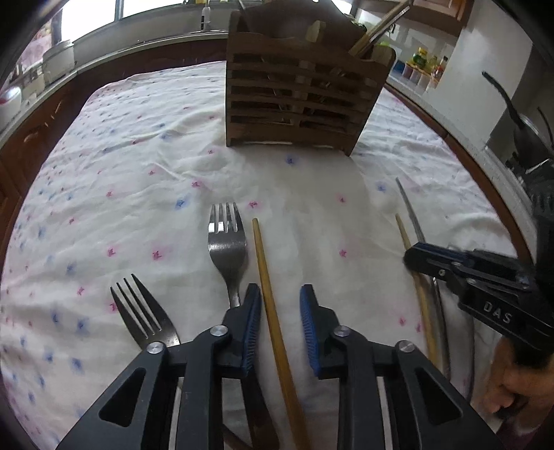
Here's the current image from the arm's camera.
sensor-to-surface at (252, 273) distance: 4.9 inches.
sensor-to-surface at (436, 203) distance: 8.1 inches.
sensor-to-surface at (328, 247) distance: 5.7 inches.
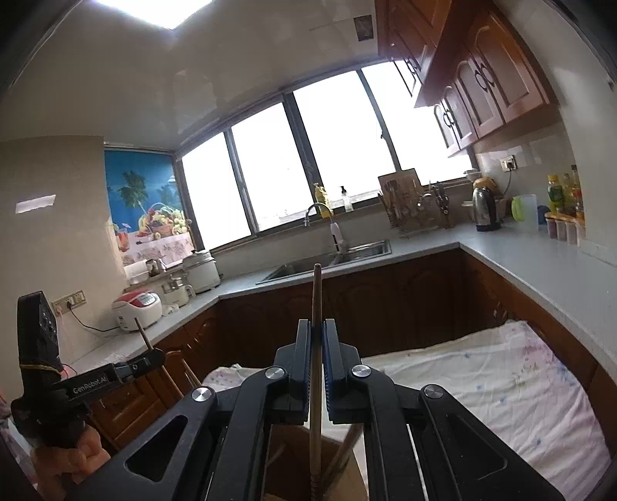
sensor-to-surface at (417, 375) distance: 15.0 inches.
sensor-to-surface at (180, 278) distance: 57.9 inches.
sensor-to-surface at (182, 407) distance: 2.2 inches.
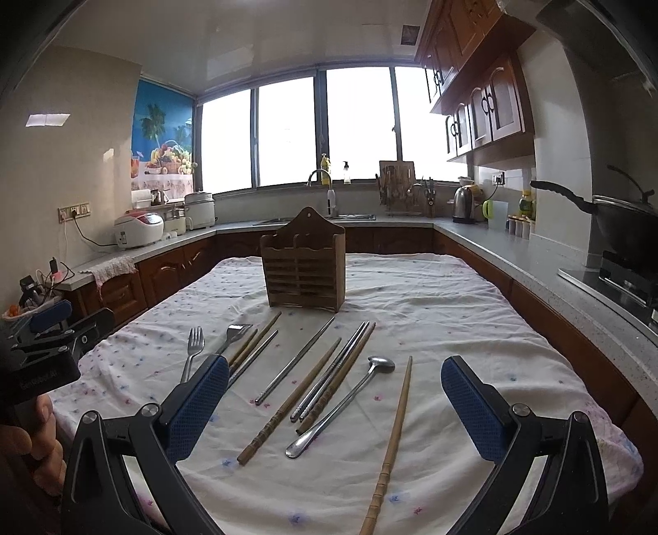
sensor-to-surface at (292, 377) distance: 11.4 inches.
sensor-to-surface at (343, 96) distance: 72.4 inches.
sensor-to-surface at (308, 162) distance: 82.2 inches.
